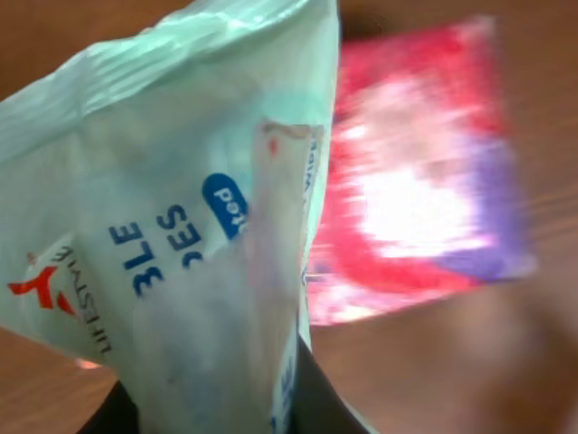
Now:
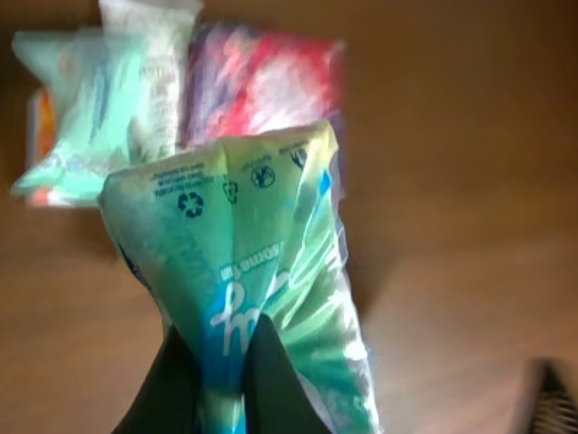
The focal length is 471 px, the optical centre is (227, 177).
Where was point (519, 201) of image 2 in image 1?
out of view
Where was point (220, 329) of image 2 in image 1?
moved
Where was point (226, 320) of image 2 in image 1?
moved
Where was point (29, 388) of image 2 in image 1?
out of view
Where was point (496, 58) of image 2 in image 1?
out of view
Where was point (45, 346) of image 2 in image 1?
out of view
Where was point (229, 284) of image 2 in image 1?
moved
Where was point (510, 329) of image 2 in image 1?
out of view
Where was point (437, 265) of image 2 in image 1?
out of view
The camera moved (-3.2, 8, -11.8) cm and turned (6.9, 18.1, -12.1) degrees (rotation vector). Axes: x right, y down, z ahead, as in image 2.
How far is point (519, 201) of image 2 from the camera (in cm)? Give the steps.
Same point in image 1: out of view, so can't triangulate
Estimated depth ≈ 57.4 cm
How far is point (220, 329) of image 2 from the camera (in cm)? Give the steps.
Same point in image 1: it moved, so can't triangulate
Estimated depth ≈ 8.4 cm
